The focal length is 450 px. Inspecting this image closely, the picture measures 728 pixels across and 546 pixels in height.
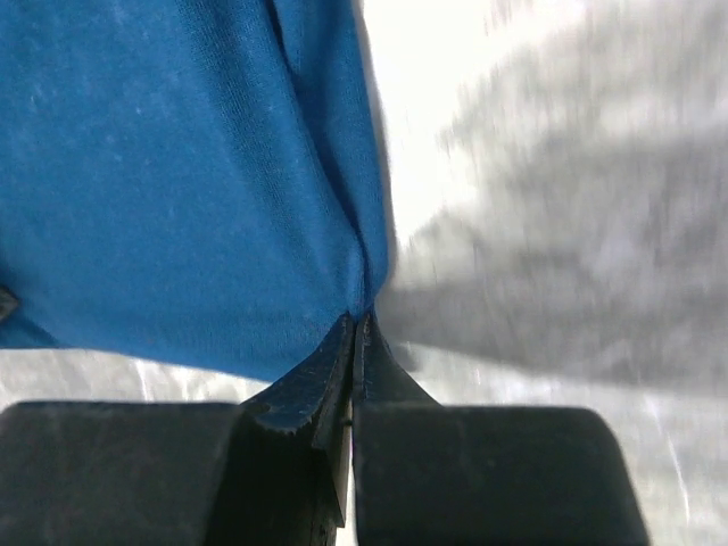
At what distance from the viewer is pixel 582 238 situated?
0.111 m

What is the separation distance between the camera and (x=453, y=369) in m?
0.149

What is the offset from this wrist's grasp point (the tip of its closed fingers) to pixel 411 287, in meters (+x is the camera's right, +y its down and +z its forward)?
(0.017, -0.013, -0.010)

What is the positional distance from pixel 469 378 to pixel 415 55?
0.326 ft

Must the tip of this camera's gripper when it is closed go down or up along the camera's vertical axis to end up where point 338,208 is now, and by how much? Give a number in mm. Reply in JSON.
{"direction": "up", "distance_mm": 36}

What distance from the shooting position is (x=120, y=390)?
0.830 feet

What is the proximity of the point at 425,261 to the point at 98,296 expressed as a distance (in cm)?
15.3

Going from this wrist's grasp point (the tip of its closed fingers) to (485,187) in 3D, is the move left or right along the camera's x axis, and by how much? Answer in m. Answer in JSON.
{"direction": "right", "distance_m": 0.034}

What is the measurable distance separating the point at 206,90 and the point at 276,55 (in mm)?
24

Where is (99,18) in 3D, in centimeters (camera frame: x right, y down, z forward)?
(-7.7, -7.1, 12.4)

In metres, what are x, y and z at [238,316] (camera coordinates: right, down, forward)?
(-0.051, 0.017, 0.169)

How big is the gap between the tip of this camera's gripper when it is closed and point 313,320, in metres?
0.016

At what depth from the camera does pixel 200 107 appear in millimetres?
126

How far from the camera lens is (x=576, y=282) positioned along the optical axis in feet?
0.386

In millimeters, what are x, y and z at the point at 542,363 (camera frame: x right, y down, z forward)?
(51, 28, 135)

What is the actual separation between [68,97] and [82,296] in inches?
3.73

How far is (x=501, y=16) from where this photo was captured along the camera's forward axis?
95 mm

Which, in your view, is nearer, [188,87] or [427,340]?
[188,87]

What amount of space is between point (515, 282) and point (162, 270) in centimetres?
13.0

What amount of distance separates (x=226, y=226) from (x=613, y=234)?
0.371 ft

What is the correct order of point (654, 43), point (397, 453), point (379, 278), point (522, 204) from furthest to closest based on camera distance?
point (379, 278) → point (522, 204) → point (654, 43) → point (397, 453)

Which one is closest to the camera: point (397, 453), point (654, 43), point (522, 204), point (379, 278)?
point (397, 453)

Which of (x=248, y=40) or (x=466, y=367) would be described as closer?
(x=248, y=40)

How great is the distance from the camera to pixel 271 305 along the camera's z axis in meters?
0.158

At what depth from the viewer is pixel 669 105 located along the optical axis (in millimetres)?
91

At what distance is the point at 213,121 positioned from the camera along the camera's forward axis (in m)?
0.126
